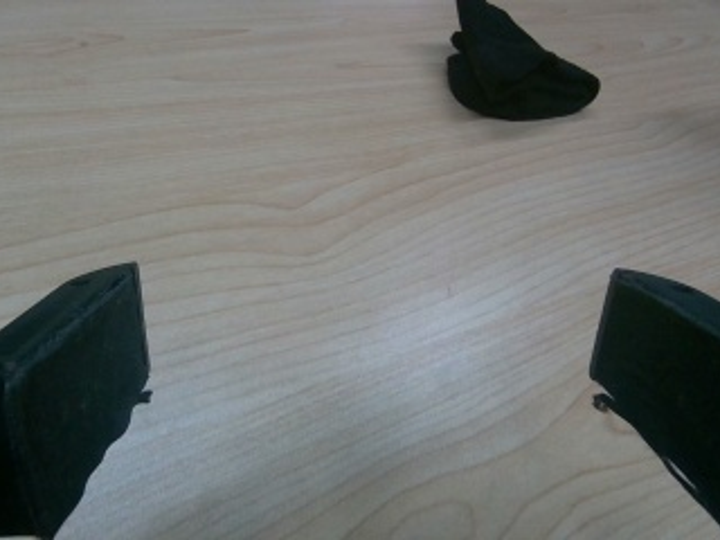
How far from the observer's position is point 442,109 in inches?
10.38

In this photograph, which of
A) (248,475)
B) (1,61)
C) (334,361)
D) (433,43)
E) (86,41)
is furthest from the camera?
(433,43)

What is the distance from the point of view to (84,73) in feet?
0.756

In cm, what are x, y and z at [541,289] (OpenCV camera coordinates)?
(6.6, 0.7, 18.3)

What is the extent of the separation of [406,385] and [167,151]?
0.451 feet

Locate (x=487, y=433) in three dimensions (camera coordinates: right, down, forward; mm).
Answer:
(35, 46, 139)

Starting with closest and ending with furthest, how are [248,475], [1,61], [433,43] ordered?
[248,475] → [1,61] → [433,43]

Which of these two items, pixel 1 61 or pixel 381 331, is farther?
pixel 1 61

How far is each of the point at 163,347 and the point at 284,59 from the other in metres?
0.197

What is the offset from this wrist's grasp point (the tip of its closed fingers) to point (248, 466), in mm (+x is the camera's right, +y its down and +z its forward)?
(-29, 42, 7)

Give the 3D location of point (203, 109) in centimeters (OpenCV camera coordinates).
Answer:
(-7.4, -7.6, 22.6)

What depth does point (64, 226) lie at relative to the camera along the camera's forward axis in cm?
16.2

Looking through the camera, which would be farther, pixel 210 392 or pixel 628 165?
pixel 628 165

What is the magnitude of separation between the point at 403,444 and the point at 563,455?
0.045 m

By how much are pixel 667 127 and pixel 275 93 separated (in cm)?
22.5

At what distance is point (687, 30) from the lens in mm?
431

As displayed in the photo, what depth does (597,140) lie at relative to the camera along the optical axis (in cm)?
26.8

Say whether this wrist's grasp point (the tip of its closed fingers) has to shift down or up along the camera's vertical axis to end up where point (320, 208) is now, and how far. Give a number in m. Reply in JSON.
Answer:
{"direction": "up", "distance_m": 0.032}

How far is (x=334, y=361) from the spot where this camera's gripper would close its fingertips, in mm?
39

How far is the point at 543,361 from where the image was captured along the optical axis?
0.525 ft

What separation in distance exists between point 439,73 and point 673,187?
138 mm

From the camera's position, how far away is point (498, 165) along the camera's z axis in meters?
0.235

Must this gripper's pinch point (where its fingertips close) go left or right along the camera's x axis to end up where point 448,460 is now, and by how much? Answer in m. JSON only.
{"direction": "right", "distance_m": 0.022}

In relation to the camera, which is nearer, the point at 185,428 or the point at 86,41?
the point at 185,428

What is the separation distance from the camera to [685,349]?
77mm

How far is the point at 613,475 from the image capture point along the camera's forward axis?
13.8 cm

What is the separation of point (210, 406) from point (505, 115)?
0.703ft
